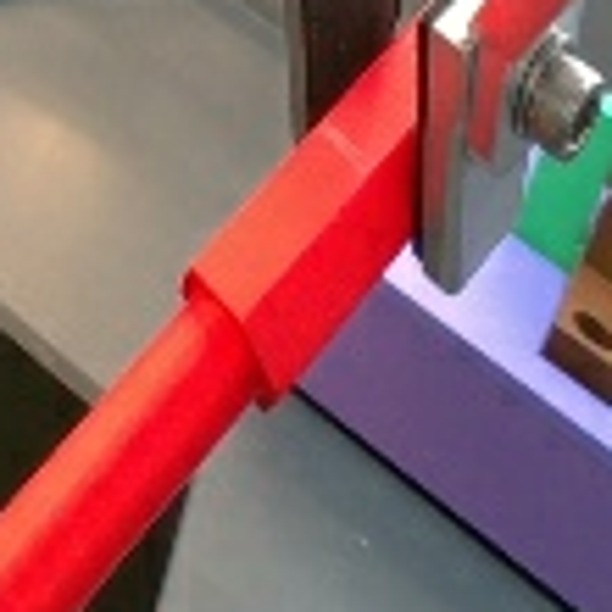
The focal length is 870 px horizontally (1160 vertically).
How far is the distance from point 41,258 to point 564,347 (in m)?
0.202

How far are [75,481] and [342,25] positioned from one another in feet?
0.211

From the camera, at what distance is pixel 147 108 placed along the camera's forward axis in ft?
1.528

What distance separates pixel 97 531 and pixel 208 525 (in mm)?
167

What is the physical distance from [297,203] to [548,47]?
38mm

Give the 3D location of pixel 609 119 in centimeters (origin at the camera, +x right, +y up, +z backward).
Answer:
(12.8, 5.9, -36.3)

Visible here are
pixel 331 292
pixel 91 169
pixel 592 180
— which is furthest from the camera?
pixel 91 169

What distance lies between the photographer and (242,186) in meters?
0.447

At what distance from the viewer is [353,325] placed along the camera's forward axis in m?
0.325

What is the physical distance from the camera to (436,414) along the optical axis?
0.319 m

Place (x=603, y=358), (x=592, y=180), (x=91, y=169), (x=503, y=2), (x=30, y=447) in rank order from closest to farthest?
(x=503, y=2) < (x=30, y=447) < (x=603, y=358) < (x=592, y=180) < (x=91, y=169)

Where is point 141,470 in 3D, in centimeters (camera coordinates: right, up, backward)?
(-2.2, -1.7, -11.7)

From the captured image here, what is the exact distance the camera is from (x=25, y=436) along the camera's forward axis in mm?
231

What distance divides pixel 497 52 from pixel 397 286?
0.689 feet

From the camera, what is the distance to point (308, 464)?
1.049 ft

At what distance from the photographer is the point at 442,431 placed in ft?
1.049

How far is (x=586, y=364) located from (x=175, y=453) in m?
0.232

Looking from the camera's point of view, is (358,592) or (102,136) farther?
(102,136)

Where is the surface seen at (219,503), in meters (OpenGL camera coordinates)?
(-0.028, -0.049, -0.289)

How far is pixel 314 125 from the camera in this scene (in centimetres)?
14.0

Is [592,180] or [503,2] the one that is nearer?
[503,2]

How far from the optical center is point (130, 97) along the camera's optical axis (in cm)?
46.7
